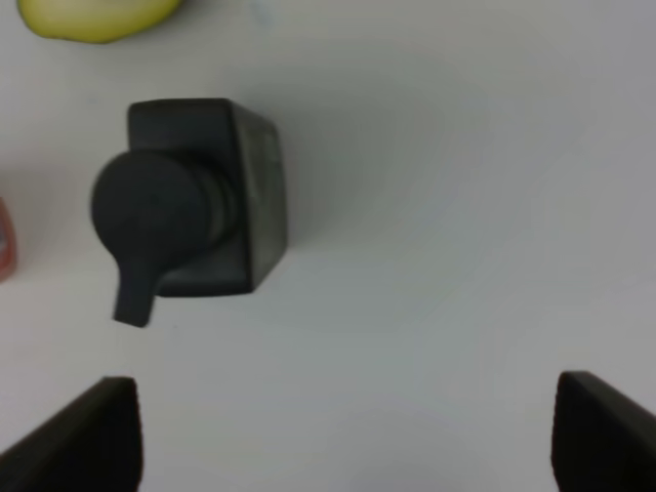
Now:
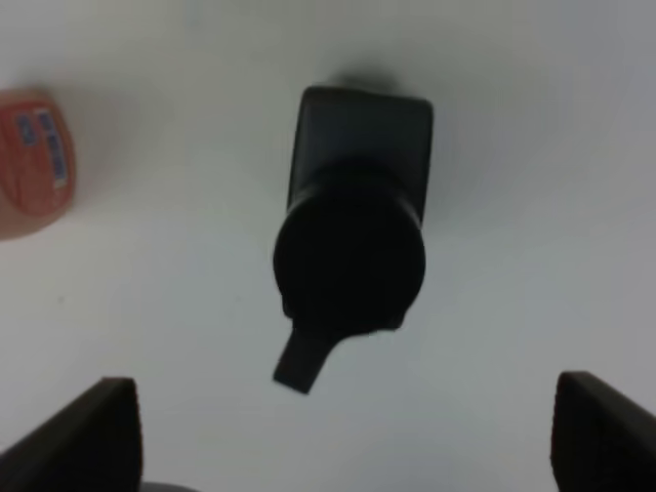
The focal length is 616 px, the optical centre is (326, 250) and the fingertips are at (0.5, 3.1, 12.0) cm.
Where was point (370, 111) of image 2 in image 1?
[179, 113]
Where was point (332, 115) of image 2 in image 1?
[152, 122]
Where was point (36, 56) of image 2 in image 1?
out of view
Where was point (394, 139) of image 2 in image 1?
[202, 132]
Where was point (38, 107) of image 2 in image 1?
out of view
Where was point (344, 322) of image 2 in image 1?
[152, 251]
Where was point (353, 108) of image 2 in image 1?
[166, 113]
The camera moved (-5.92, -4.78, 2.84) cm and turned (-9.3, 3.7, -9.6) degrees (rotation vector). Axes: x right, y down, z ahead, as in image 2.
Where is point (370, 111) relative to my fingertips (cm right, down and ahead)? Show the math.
Match in image 1: (179, 113)
Lens distortion: small
Corrected for the turn = (179, 113) rotated by (9.3, -3.7, 9.6) degrees = (163, -28)
Shift in x = 163 - 370 = -207 px
Pixels from centre = 163 - 326 = -163 px
Depth = (focal length × move right - pixels from centre × move ahead) / shift = (616 × (-5.92) - (-163) × 2.84) / (-207) = (-3646.72 - (-462.92)) / (-207) = -3183.8 / (-207) = 15.4 cm
Right of the camera = (x - centre x) × depth / focal length = (370 - 326) × 15.4 / 616 = 1.1 cm
Down from the camera = (y - centre y) × depth / focal length = (111 - 250) × 15.4 / 616 = -3.5 cm
From the fingertips = (right, down, depth) - fingertips = (1.1, -3.5, 15.4) - (0.5, 3.1, 12.0) = (0.6, -6.6, 3.4) cm
Between the fingers? no
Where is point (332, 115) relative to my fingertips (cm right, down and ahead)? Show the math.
Match in image 1: (152, 122)
Lens distortion: small
Corrected for the turn = (152, 122) rotated by (9.3, -3.7, 9.6) degrees = (132, -24)
Shift in x = 132 - 332 = -200 px
Pixels from centre = 132 - 326 = -194 px
Depth = (focal length × move right - pixels from centre × move ahead) / shift = (616 × (-5.92) - (-194) × 2.84) / (-200) = (-3646.72 - (-550.96)) / (-200) = -3095.76 / (-200) = 15.5 cm
Right of the camera = (x - centre x) × depth / focal length = (332 - 326) × 15.5 / 616 = 0.2 cm
Down from the camera = (y - centre y) × depth / focal length = (115 - 250) × 15.5 / 616 = -3.4 cm
From the fingertips = (right, down, depth) - fingertips = (0.2, -3.4, 15.5) - (0.5, 3.1, 12.0) = (-0.3, -6.5, 3.5) cm
Between the fingers? no
